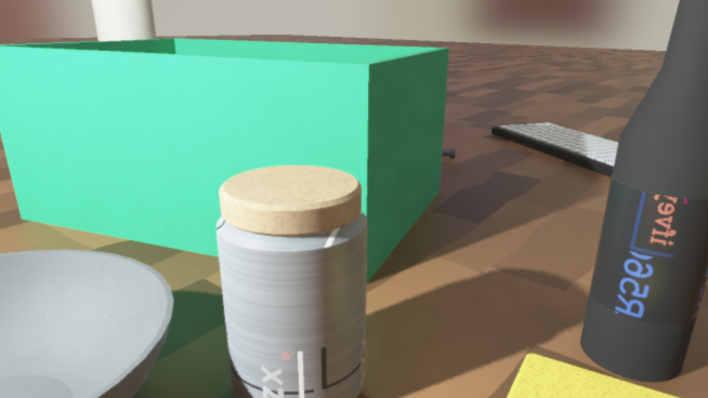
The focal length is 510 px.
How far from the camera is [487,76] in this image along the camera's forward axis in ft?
6.504

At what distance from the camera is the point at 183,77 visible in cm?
41.2

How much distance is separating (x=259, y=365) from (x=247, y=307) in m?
0.031

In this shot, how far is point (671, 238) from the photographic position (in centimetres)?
26.7

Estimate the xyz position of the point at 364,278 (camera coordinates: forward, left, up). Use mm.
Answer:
(263, -5, -41)

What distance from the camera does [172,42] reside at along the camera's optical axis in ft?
2.299

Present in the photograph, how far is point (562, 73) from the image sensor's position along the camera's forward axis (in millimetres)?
2152

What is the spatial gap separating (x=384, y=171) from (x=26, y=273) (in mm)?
257

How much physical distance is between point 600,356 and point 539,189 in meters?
0.363

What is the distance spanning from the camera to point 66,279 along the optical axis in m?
0.331

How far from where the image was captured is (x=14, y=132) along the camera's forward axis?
0.505m

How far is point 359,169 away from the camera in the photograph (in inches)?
14.91

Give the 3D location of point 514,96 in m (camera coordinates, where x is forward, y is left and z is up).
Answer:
(1.449, -0.456, 0.289)

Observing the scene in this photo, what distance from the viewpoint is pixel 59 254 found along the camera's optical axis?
13.06 inches

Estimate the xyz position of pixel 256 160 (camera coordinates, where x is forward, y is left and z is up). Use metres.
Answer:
(0.411, 0.077, 0.030)
